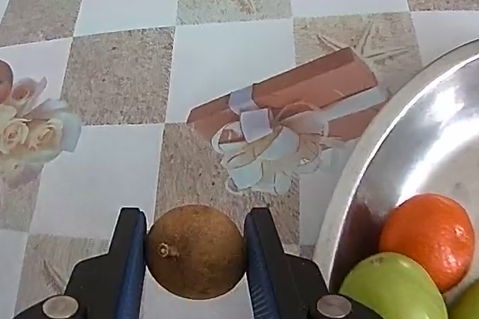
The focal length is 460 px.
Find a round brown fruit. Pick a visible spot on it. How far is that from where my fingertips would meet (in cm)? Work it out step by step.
Where the fingertips would meet: at (193, 230), depth ~ 12.9 cm
Round brown fruit: at (195, 251), depth ~ 10.8 cm
Forward = object depth - fingertip depth = 10.8 - 12.9 = -2.1 cm
Right of the fingertips ~ 0.0 cm
Down from the fingertips ~ -0.1 cm
Straight-line distance = sqrt(forward**2 + right**2 + down**2) = sqrt((-2.1)**2 + 0.0**2 + (-0.1)**2) = 2.1 cm
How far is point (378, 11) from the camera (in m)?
0.232
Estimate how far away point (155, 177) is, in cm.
21.7
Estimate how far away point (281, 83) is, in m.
0.225
